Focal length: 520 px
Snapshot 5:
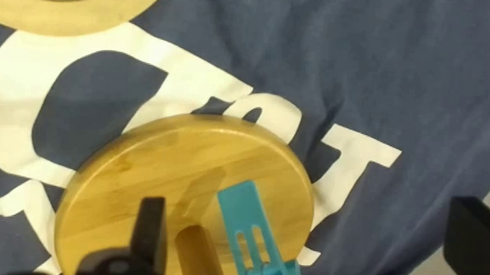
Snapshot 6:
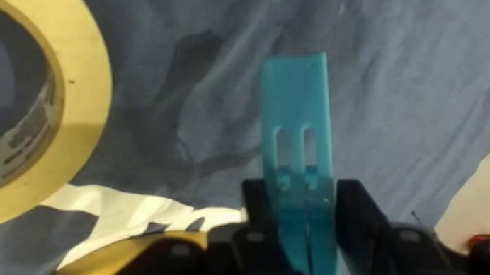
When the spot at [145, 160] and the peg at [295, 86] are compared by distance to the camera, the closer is the peg at [295, 86].
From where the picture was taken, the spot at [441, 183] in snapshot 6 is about 0.35 m away.
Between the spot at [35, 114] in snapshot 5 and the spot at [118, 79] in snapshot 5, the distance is 0.05 m.
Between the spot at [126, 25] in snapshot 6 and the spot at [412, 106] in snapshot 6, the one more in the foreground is the spot at [126, 25] in snapshot 6.
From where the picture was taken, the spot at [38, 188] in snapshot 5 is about 0.28 m away.
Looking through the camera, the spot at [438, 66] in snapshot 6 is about 0.28 m away.
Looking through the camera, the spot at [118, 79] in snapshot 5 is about 0.26 m away.
